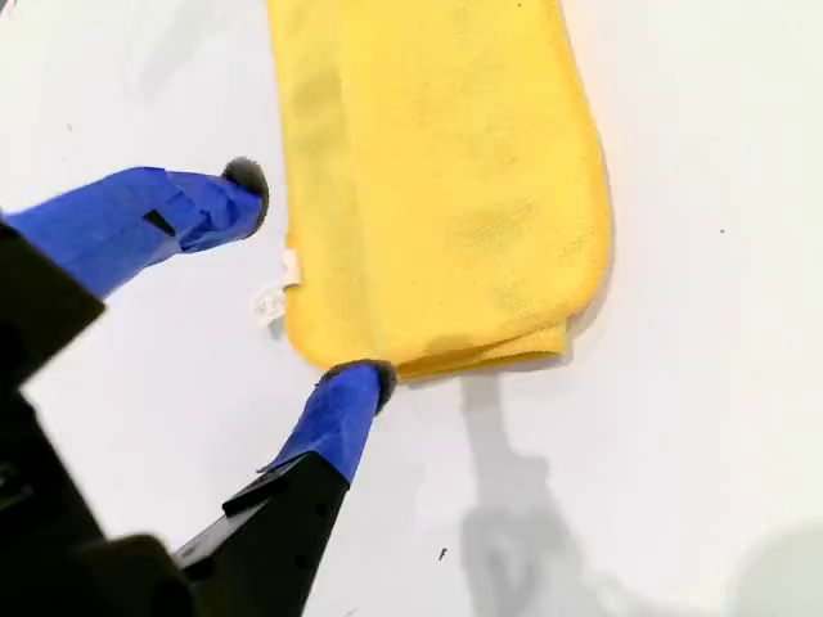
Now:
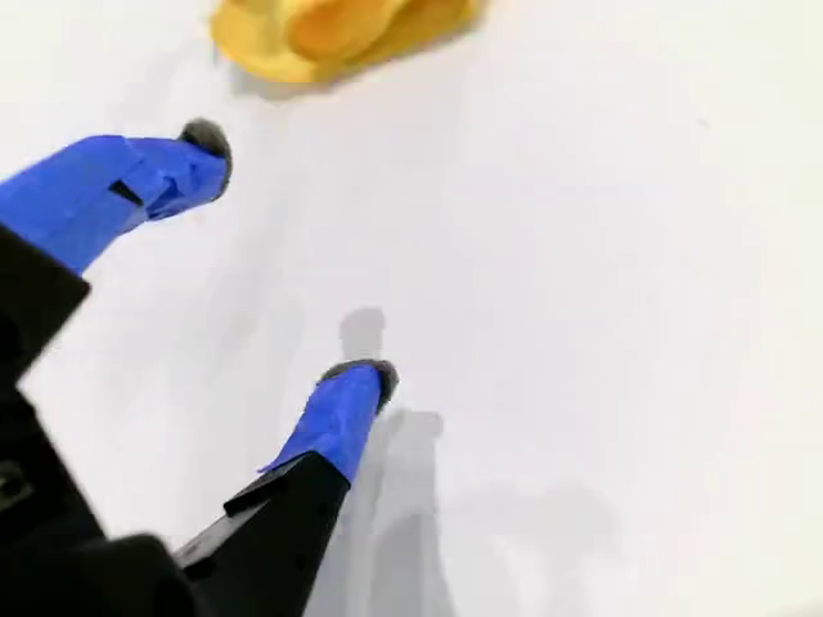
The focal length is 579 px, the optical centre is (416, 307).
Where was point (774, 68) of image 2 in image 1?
[761, 200]
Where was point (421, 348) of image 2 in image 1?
[551, 435]
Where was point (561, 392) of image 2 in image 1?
[676, 450]
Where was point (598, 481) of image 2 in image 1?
[723, 507]
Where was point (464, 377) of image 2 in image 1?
[595, 451]
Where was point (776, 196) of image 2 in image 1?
[788, 290]
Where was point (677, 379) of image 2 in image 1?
[757, 426]
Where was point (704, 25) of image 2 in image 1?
[700, 171]
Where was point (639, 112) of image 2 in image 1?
[671, 239]
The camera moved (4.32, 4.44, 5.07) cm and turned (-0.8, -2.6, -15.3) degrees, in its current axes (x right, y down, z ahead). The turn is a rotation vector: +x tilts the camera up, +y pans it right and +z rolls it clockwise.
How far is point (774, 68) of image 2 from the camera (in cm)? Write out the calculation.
Match in image 1: (761, 200)
Lens distortion: small
Without the rotation = (761, 200) rotated by (0.8, 2.6, 15.3) degrees = (816, 290)
Parallax in y = 290 - 68 = 222 px
Pixels from centre = 290 - 307 = -17 px
Depth = (focal length * move down - pixels from centre * move ahead) / parallax = (579 * 4.44 - (-17) * 5.07) / 222 = (2570.76 - (-86.19)) / 222 = 2656.95 / 222 = 12.0 cm
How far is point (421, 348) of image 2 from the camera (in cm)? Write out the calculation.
Match in image 1: (551, 435)
Lens distortion: small
Without the rotation = (551, 435) rotated by (0.8, 2.6, 15.3) degrees = (540, 463)
Parallax in x = 540 - 421 = 119 px
Pixels from centre = 540 - 416 = 124 px
Depth = (focal length * move right - pixels from centre * move ahead) / parallax = (579 * 4.32 - 124 * 5.07) / 119 = (2501.28 - 628.68) / 119 = 1872.6 / 119 = 15.7 cm
